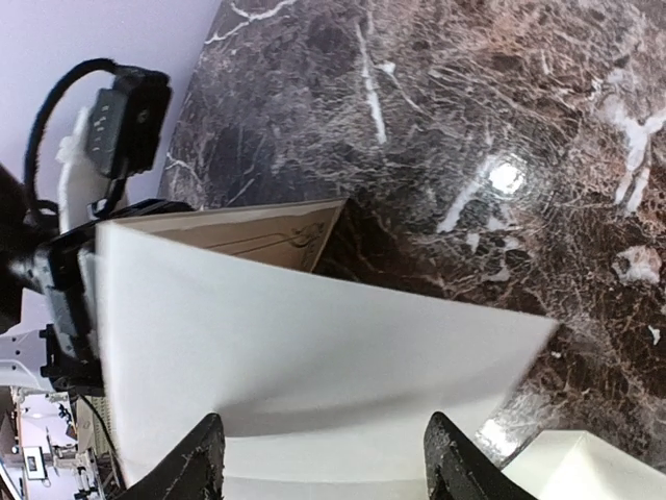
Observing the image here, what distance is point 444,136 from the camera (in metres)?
0.139

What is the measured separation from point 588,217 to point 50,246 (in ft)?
0.711

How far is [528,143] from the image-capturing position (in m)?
0.111

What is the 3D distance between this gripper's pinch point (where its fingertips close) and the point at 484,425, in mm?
67

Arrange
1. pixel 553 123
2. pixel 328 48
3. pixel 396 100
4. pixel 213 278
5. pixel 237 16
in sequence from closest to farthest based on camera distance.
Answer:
pixel 213 278 → pixel 553 123 → pixel 396 100 → pixel 328 48 → pixel 237 16

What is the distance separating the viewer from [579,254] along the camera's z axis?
9.7cm

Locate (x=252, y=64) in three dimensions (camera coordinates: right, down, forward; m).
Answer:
(-0.062, -0.163, 0.279)

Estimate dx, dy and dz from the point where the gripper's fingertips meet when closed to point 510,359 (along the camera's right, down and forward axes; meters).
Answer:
(0.063, -0.015, 0.012)

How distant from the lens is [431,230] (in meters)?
0.143

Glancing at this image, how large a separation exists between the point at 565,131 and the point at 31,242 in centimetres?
27.9

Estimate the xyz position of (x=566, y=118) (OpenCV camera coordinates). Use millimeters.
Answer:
(86, -47, 99)

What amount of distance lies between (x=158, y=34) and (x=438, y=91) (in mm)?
422

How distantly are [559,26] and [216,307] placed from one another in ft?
0.508

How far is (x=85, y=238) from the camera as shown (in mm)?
150

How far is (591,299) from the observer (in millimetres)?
93

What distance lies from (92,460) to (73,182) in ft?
10.485

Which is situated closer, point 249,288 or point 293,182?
point 249,288

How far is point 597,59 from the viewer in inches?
3.46

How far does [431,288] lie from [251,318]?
82 millimetres

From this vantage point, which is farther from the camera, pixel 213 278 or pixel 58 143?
pixel 58 143

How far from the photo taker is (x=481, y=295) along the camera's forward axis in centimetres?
12.4

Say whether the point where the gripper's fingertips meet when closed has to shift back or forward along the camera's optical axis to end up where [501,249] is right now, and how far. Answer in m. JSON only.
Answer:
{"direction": "forward", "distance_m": 0.026}

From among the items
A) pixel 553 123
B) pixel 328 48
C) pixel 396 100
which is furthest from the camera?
pixel 328 48

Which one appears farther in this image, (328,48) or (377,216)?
(328,48)

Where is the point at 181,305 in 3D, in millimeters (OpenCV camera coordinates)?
(-36, 14, 86)

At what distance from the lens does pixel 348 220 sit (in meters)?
0.180

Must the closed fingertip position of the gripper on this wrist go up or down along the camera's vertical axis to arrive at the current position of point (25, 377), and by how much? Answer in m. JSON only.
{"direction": "down", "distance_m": 0.090}
